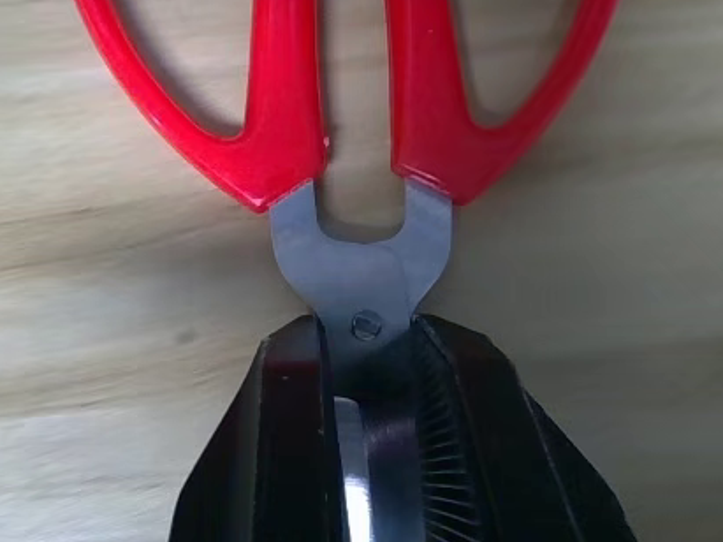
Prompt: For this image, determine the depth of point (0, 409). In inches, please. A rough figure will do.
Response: 4

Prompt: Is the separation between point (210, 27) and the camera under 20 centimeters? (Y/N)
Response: Y

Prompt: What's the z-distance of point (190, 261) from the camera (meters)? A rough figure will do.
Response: 0.10

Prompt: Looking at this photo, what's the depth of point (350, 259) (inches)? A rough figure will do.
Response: 4

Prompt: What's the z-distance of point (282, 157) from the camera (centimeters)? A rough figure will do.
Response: 10

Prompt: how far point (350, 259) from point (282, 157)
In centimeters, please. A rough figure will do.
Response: 2

